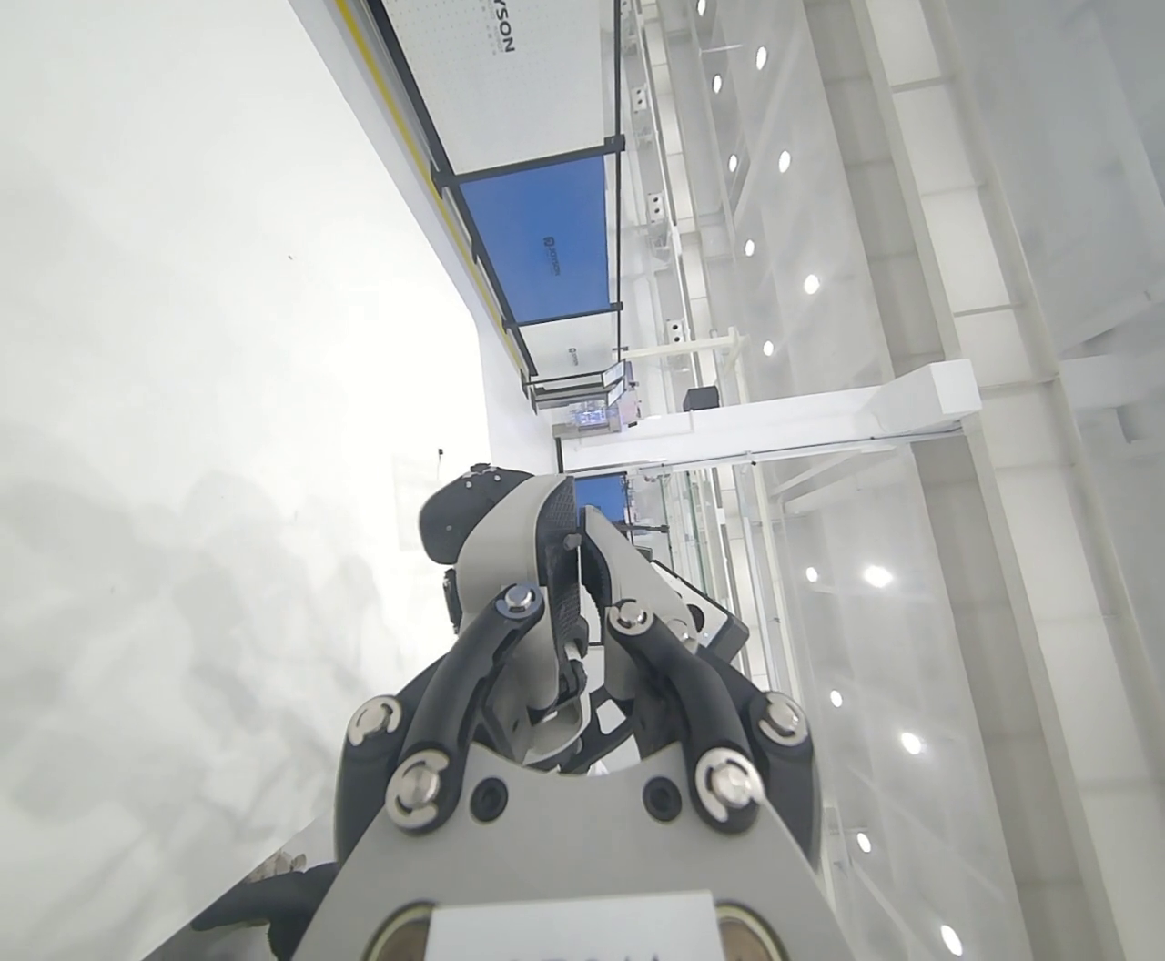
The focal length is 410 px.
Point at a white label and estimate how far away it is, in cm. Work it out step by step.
Position in the image: (657, 925)
Opposite edges: (430, 926), (716, 926)
Size in the image = 716 - 430 = 286 px
Physical size ~ 3.3 cm
Distance from the camera = focal length * physical size / size in the image = 410 * 3.3 / 286 = 4.7 cm
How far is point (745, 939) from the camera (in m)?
0.046
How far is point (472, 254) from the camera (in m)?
2.560
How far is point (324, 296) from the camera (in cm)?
31.3
